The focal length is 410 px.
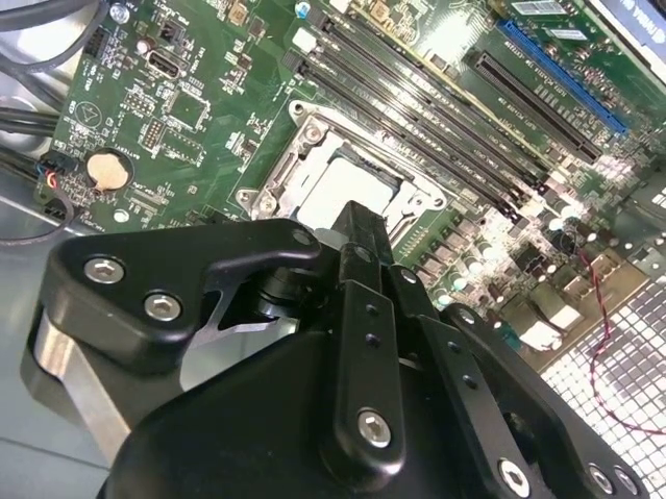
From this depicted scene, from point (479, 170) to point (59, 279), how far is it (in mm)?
211

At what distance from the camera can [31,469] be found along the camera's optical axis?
0.135 metres

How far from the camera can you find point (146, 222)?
234mm

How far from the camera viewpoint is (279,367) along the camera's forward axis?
0.075 meters

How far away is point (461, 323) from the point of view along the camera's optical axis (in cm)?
11.3

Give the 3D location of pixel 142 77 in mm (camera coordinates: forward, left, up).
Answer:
(196, 92, 83)

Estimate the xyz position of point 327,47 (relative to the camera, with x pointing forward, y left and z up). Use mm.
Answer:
(191, 2, 94)

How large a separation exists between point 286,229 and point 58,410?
64 millimetres

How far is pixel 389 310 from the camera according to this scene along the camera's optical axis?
96 millimetres

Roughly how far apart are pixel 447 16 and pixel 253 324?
17.1 centimetres

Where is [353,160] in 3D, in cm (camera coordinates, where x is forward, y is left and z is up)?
(21.9, -1.1, 4.7)

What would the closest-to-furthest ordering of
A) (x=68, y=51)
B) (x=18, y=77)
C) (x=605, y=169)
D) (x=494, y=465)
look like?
(x=494, y=465)
(x=68, y=51)
(x=18, y=77)
(x=605, y=169)

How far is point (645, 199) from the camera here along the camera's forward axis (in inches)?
9.30

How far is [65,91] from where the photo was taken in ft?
0.690

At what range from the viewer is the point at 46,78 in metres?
0.208

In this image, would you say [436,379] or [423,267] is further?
[423,267]

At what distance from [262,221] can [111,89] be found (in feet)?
0.473

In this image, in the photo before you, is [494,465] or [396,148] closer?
[494,465]

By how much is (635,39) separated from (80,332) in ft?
0.586

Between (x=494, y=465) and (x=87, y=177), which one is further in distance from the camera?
(x=87, y=177)

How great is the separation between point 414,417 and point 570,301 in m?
0.222

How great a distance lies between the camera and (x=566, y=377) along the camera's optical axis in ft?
0.827

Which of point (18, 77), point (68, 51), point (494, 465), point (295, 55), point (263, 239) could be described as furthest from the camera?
point (18, 77)
